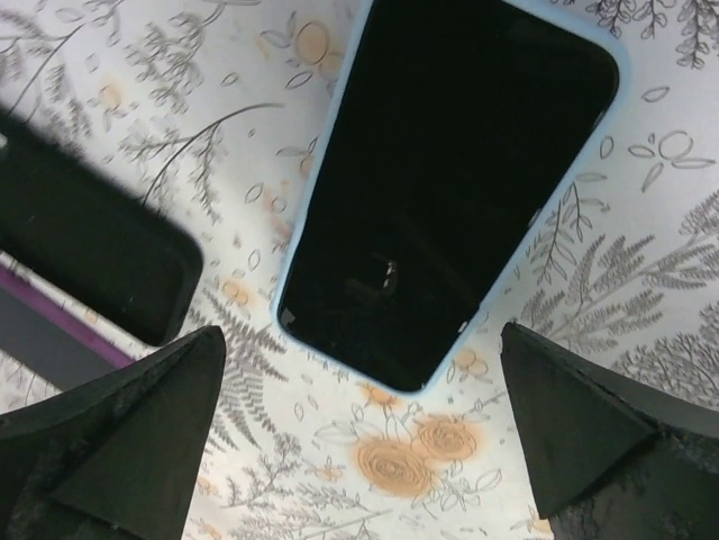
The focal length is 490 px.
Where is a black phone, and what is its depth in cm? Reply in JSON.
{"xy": [480, 92], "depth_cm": 13.7}
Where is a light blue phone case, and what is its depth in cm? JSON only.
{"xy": [579, 27], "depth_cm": 13.0}
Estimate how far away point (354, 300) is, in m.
0.190
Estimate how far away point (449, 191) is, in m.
0.154
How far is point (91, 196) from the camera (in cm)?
21.7
